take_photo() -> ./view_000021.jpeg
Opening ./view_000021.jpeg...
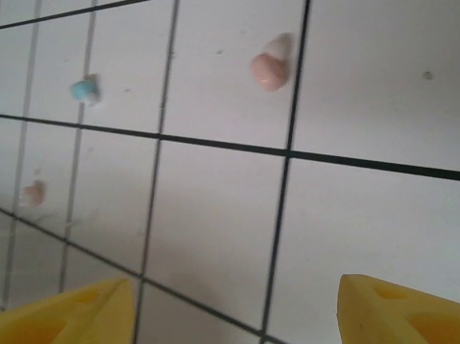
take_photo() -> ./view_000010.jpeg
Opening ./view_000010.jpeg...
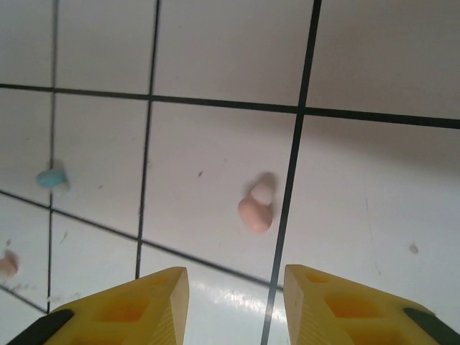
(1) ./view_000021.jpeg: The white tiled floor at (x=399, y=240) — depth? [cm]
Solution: 16.9 cm
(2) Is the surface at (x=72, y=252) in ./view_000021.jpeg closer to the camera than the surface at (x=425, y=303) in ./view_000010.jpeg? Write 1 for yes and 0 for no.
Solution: 0
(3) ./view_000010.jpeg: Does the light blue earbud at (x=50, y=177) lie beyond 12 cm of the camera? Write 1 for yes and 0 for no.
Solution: 1
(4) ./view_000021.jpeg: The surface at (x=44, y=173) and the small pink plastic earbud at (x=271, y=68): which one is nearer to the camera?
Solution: the small pink plastic earbud at (x=271, y=68)
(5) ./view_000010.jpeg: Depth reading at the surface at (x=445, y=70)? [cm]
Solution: 12.1 cm
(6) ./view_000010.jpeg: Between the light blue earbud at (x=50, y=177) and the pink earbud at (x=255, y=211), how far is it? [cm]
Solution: 17.2 cm
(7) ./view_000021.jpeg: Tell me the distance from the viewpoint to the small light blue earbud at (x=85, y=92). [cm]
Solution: 29.9 cm
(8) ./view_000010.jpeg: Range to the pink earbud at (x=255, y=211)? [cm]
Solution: 15.1 cm
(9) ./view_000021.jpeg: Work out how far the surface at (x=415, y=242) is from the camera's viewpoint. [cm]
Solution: 16.5 cm
